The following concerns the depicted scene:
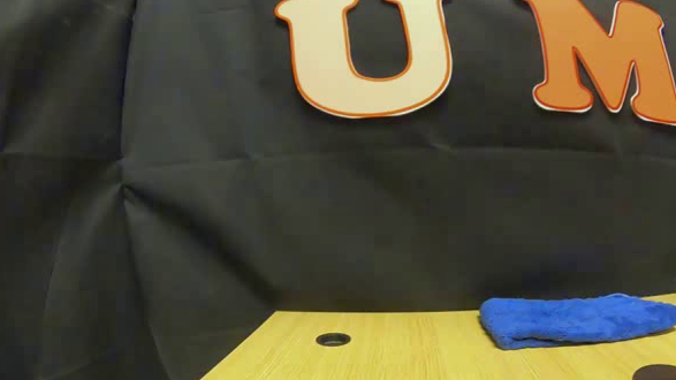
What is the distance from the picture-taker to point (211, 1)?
665 mm

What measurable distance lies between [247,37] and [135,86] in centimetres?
24.4

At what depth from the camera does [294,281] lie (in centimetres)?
66.2

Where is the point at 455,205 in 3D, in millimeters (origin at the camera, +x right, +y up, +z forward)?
(200, -25, 607)

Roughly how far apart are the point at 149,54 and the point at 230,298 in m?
0.588

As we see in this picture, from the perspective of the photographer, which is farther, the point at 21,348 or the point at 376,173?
the point at 376,173

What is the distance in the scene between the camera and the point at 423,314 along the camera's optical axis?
2.033ft

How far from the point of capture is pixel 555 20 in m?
0.530

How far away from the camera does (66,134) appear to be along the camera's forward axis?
46.0 cm

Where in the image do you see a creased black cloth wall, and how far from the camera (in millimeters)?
(46, 210), 411 millimeters

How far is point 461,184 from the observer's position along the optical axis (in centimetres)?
60.3

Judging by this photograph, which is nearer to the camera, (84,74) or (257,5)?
(84,74)

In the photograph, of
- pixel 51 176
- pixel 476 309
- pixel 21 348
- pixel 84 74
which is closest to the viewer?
pixel 21 348

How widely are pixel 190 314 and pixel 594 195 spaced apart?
79.8 centimetres

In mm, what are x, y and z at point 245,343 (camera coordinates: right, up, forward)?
(-144, -272, 518)

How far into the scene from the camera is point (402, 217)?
0.624m

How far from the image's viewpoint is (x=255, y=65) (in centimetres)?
65.9

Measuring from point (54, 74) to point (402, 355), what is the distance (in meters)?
0.722
